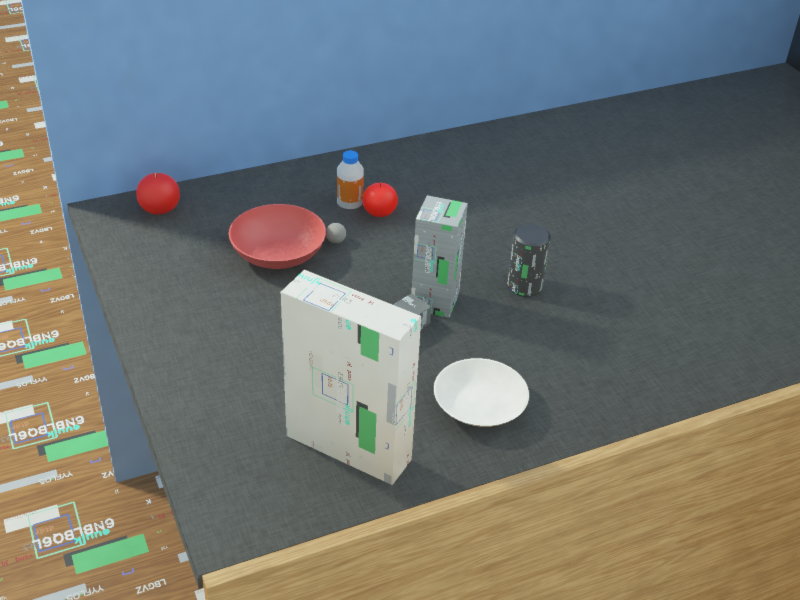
- Distance, the point at column 414, row 203 to the bowl at column 277, row 235 (m)? Digits only.
= 0.30
- Estimate how far from the lens the bowl at column 277, row 235 is. (Unit: m) Digits only.
= 2.09
- Quick one: the ball at column 335, row 233 nearer the lens than the point at column 343, row 374?
= no
